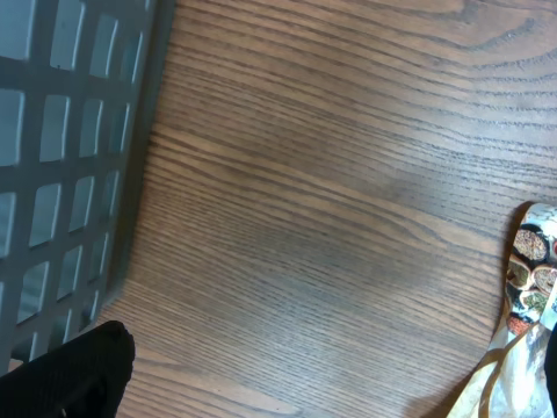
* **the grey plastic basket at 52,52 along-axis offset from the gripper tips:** 8.5 cm.
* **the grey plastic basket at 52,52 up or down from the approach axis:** Up.
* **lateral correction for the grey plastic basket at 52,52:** Left.
